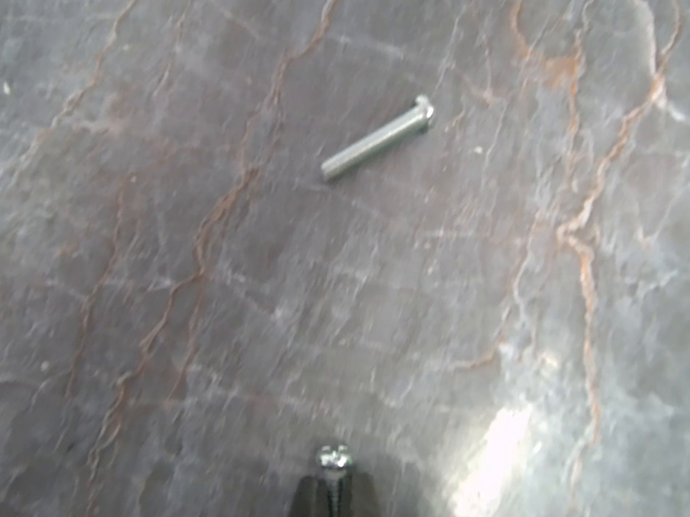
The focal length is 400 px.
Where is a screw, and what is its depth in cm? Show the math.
Pixel: (415, 119)
Opposite edges: (325, 179), (431, 106)
Apparent size = sqrt((431 - 325)^2 + (179 - 106)^2) = 129 px
Physical size ≈ 3.4 cm
Depth = focal length * physical size / apparent size = 400 * 3.4 / 129 = 10.5 cm
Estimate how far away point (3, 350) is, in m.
0.106
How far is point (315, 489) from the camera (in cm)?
8.8
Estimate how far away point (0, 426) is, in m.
0.103
